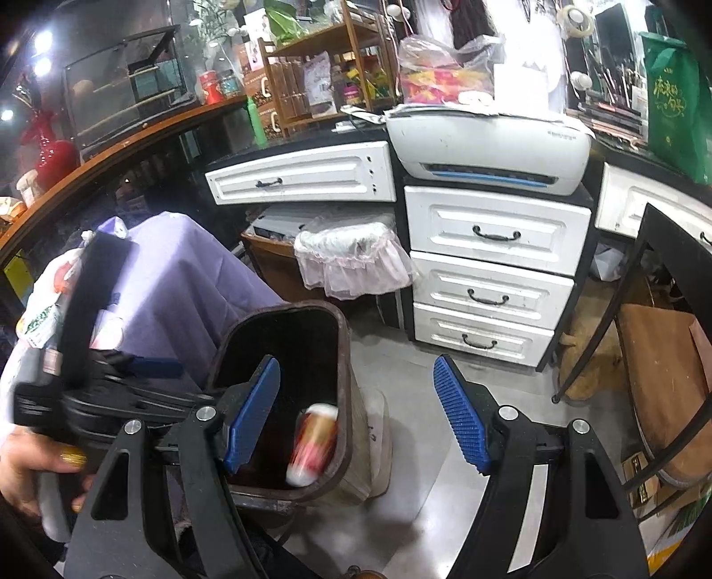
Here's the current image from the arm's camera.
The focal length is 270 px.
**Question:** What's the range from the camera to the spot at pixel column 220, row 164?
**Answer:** Estimated at 33.6 inches.

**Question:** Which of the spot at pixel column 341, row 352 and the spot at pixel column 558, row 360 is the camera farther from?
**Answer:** Farther: the spot at pixel column 558, row 360

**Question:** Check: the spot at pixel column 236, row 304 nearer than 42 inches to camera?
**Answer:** Yes

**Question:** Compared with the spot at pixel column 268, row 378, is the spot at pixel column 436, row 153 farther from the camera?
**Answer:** Yes

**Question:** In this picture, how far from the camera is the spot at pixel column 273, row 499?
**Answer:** 8.1 inches.

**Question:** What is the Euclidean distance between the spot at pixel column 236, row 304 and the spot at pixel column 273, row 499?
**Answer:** 13.7 inches

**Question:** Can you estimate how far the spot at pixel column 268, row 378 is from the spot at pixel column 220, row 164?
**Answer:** 40.1 inches or so.

